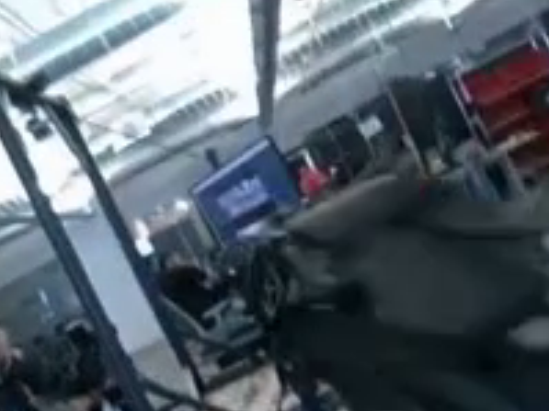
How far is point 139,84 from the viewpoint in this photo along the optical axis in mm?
4917

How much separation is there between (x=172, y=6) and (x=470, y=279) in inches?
183.65

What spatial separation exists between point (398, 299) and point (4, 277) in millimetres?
4677

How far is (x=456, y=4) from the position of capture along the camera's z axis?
524.3cm

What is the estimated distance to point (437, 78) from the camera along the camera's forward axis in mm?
5318

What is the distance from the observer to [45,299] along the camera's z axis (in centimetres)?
484.6

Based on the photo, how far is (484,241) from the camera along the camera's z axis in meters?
0.37

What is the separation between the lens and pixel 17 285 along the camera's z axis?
479.9 centimetres

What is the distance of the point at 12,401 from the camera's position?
226.1 centimetres

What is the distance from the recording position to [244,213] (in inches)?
131.40

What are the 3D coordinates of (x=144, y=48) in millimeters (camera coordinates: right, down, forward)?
(-715, -844, 4905)

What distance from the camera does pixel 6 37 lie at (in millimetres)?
4575

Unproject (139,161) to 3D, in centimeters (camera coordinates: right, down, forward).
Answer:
(-75.3, -23.9, 492.6)

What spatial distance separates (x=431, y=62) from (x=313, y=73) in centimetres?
69.9

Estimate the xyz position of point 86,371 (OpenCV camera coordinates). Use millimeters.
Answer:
(-518, 454, 2398)
